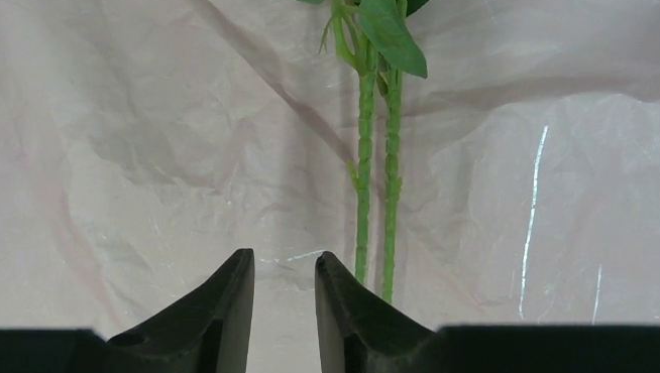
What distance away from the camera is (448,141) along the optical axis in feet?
0.67

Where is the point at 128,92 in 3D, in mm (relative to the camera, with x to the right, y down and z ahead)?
(-101, -47, 212)

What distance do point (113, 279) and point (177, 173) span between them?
74 mm

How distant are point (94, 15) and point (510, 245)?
8.96 inches

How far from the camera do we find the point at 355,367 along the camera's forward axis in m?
0.06

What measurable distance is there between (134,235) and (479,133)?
0.589 feet

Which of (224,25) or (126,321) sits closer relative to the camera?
(224,25)

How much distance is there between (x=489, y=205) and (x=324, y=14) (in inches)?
4.54

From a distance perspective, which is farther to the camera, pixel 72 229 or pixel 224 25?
pixel 72 229

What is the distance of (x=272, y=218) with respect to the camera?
219 mm

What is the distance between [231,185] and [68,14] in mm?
116

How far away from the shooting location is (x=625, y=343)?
35 millimetres

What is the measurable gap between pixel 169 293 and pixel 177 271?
0.048 feet

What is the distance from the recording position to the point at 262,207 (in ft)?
0.72

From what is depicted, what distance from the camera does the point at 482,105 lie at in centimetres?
20.1

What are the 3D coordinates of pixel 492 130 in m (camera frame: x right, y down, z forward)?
(0.072, -0.025, 0.202)

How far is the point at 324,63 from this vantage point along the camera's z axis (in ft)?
0.67

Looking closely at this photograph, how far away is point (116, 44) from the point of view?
20.8 cm

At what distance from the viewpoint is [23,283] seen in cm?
23.9

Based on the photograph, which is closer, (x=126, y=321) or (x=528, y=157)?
(x=528, y=157)

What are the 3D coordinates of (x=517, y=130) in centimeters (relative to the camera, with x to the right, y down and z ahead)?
(8.2, -2.4, 20.1)
